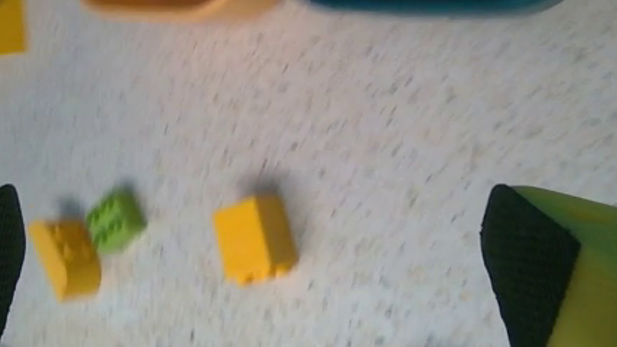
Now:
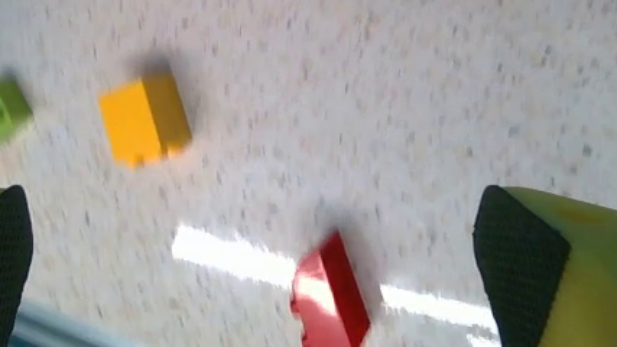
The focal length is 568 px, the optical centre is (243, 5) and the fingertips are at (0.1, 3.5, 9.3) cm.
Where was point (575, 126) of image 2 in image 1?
out of view
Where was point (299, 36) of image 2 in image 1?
[405, 165]
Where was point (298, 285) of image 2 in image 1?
out of view
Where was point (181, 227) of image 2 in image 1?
out of view
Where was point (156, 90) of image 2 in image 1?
[266, 209]
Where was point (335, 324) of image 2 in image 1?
out of view
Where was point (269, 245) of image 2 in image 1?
out of view
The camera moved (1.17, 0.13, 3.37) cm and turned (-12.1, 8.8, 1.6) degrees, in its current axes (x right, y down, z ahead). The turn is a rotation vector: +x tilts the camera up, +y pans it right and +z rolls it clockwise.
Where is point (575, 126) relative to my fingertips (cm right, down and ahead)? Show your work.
In image 1: out of view, so can't triangulate
Estimated depth ≈ 23.7 cm
Right of the camera ≈ 14.0 cm
Down from the camera ≈ 5.1 cm
From the fingertips = (right, down, depth) − fingertips = (14.0, 5.1, 23.7) − (0.1, 3.5, 9.3) = (13.9, 1.6, 14.4) cm
Between the fingers? no
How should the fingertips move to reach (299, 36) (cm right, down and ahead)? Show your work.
In image 1: (405, 165)
Lens distortion: small, but the parallax is too slight for a reliable depth
Estimated depth ≈ 29.2 cm
Right of the camera = (x − centre x) × depth ÷ focal length = (299 − 243) × 29.2 ÷ 568 = 2.9 cm
Down from the camera = (y − centre y) × depth ÷ focal length = (36 − 5) × 29.2 ÷ 568 = 1.6 cm
From the fingertips = (right, down, depth) − fingertips = (2.9, 1.6, 29.2) − (0.1, 3.5, 9.3) = (2.8, -1.9, 19.9) cm
Between the fingers? no
